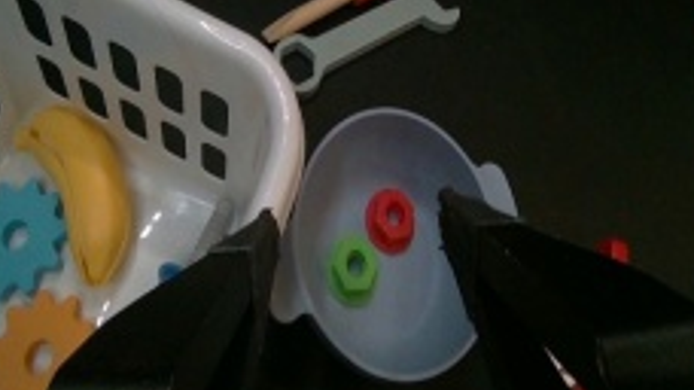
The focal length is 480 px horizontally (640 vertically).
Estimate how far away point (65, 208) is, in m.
0.270
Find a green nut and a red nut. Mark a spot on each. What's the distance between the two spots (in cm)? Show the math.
Green nut: pixel (354, 269), depth ≈ 30.1 cm
Red nut: pixel (391, 217), depth ≈ 31.6 cm
Gap across the image ≈ 3.3 cm
Depth gap = 31.6 - 30.1 = 1.5 cm
Distance = √(gap across the image² + depth gap²) = √(3.3² + 1.5²) = 3.6 cm
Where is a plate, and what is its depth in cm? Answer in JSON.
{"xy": [409, 318], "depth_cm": 30.2}
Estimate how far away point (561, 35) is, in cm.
41.3
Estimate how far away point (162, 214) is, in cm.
30.0
